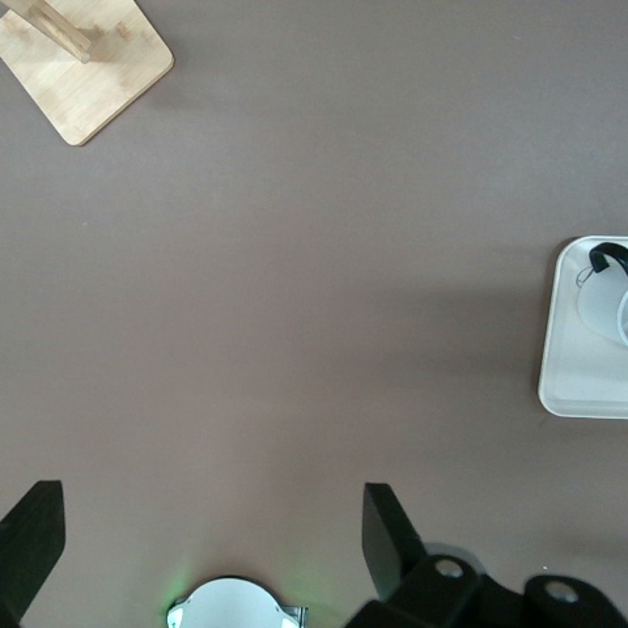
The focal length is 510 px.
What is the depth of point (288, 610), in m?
0.720
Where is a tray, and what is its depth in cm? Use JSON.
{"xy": [594, 378], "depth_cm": 61.5}
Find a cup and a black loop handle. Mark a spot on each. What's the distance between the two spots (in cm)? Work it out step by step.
Cup: pixel (620, 293), depth ≈ 55.2 cm
Black loop handle: pixel (616, 251), depth ≈ 53.2 cm
Offset in the image plane ≈ 4.7 cm
Depth offset = 55.2 − 53.2 = 2.0 cm
Total distance = √(offset in the image plane² + depth offset²) = √(4.7² + 2.0²) = 5.1 cm
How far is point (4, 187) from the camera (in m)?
0.625
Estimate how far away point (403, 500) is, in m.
0.672
